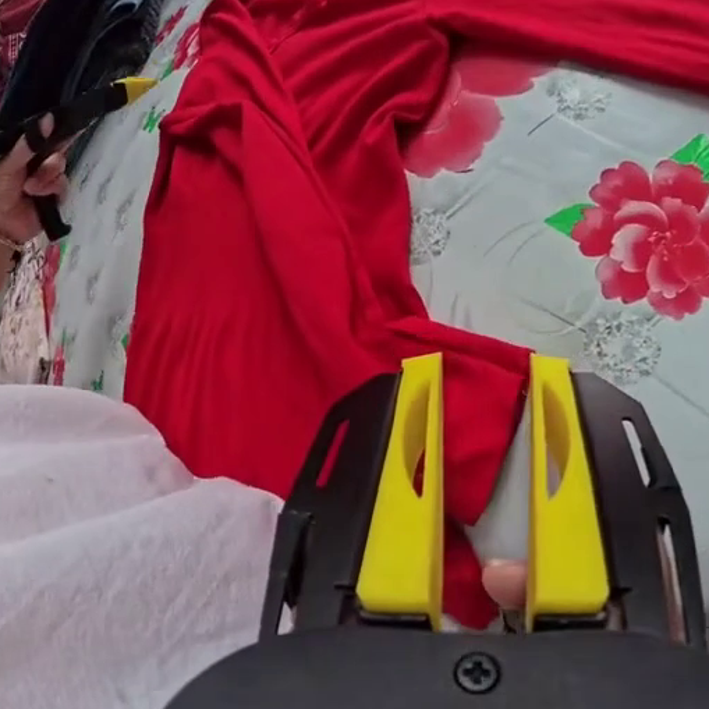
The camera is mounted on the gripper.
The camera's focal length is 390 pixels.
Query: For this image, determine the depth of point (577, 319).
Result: approx. 150 millimetres
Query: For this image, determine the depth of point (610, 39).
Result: approx. 133 millimetres
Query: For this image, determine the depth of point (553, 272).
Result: approx. 157 millimetres
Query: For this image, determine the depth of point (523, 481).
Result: approx. 160 millimetres
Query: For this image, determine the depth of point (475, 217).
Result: approx. 181 millimetres
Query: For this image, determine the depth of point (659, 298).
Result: approx. 129 millimetres
